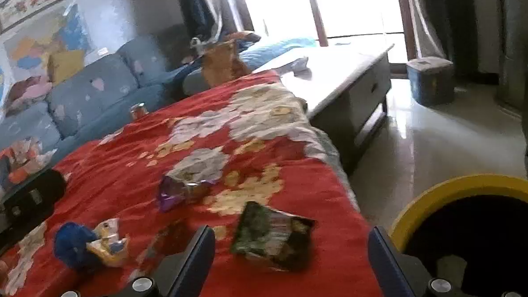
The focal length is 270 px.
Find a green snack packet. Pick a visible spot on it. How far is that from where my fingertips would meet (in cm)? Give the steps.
Where the fingertips would meet: at (294, 237), depth ≈ 12.9 cm
Green snack packet: at (273, 237), depth ≈ 22.3 cm
Forward = object depth − fingertip depth = 22.3 − 12.9 = 9.4 cm
Right of the fingertips ≈ -1.7 cm
Down from the fingertips ≈ 2.6 cm
Distance = √(forward² + right² + down²) = √(9.4² + (-1.7)² + 2.6²) = 9.9 cm
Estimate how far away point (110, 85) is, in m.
2.20
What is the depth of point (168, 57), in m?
2.66
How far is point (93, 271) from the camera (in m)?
0.24
